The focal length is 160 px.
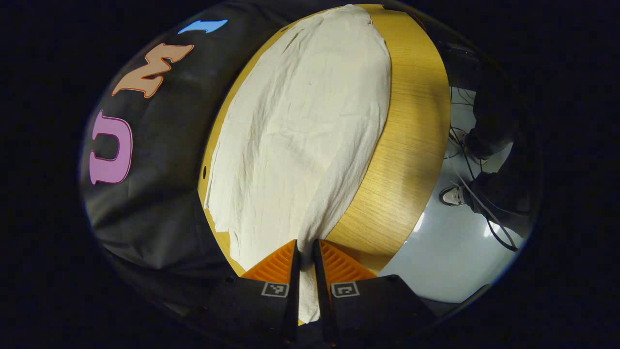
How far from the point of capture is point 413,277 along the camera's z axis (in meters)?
0.410

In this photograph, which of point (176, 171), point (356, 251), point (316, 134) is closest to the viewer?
point (356, 251)

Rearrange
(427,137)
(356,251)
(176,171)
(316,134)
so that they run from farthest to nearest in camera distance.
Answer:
(176,171) > (316,134) > (356,251) > (427,137)

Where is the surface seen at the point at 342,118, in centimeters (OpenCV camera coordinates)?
(3.1, -6.4, 13.5)

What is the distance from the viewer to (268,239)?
7.40 inches

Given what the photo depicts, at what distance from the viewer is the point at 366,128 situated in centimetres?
11.9

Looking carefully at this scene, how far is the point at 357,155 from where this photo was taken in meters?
0.123

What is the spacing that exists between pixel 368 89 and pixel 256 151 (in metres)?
0.178

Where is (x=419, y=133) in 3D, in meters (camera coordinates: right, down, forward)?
(0.087, -0.040, 0.096)

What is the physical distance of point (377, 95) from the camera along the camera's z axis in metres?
0.113

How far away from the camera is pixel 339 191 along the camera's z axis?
0.130 metres

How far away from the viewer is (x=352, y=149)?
125 millimetres

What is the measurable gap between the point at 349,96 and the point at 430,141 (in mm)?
92

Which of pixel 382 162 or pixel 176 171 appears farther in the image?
pixel 176 171

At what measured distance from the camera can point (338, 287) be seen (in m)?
0.060

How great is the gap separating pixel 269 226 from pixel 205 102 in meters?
0.615

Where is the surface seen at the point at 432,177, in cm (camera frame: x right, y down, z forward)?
(9.1, 0.0, 8.9)

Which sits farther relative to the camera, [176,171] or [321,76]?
[176,171]

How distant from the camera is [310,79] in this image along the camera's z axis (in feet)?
0.570

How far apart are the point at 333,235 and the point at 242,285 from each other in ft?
0.320

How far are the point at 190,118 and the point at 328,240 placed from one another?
0.652 m

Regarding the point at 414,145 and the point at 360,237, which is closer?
the point at 414,145

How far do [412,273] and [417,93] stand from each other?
716mm
